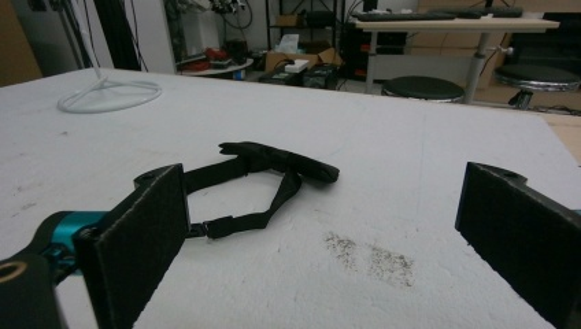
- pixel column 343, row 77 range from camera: 282 centimeters
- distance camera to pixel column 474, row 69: 150 centimeters
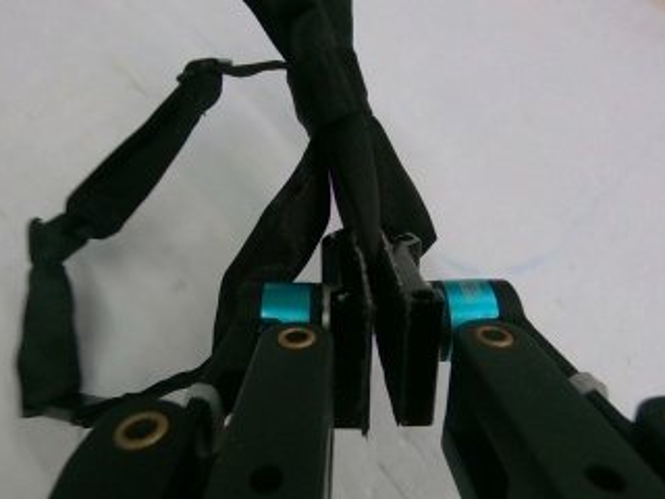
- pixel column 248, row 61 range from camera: 20 centimeters
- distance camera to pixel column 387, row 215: 11 centimeters
